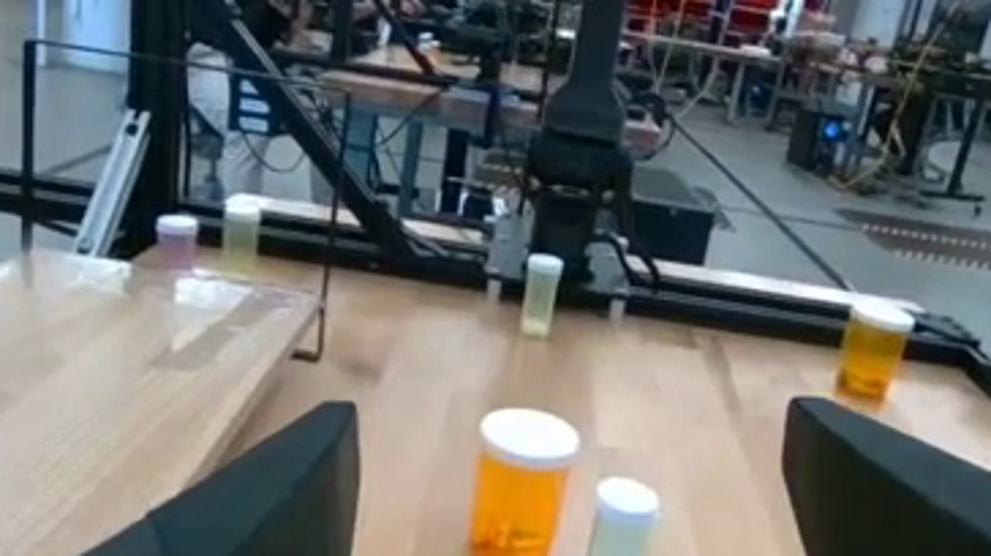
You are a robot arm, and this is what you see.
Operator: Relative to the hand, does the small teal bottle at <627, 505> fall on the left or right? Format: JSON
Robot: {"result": "right"}
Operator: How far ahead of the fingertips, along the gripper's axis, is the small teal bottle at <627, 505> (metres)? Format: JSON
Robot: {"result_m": 0.218}
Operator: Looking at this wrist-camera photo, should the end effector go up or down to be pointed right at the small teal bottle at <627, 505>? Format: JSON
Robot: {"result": "down"}
